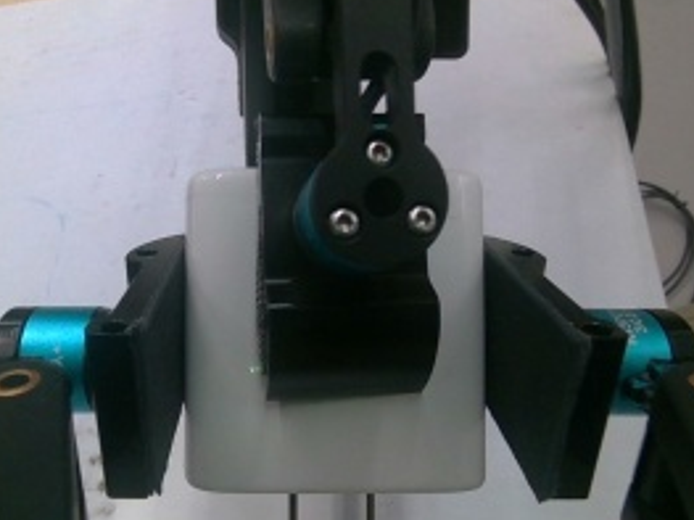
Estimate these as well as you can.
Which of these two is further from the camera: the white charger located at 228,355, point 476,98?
Point 476,98.

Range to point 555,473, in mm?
79 mm.

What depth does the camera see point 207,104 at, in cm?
35.7 cm.

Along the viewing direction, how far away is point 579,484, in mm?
80 mm.

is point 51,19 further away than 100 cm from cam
Nope.

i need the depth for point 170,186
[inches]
12.9 in.

